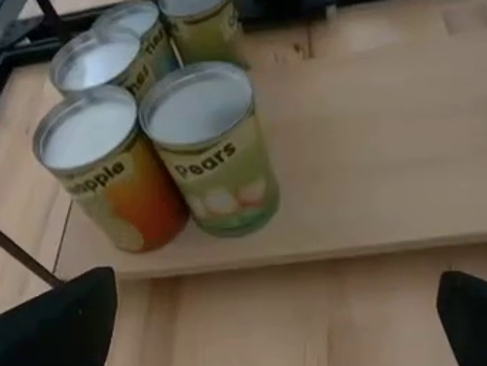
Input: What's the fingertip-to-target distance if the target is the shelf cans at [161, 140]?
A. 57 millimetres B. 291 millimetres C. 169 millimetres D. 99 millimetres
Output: C.
